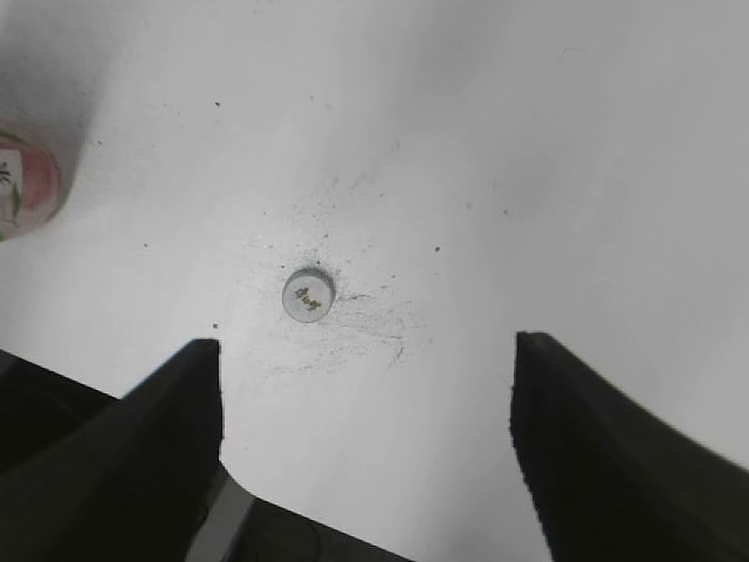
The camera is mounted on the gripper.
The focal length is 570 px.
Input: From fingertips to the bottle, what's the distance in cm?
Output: about 24.1 cm
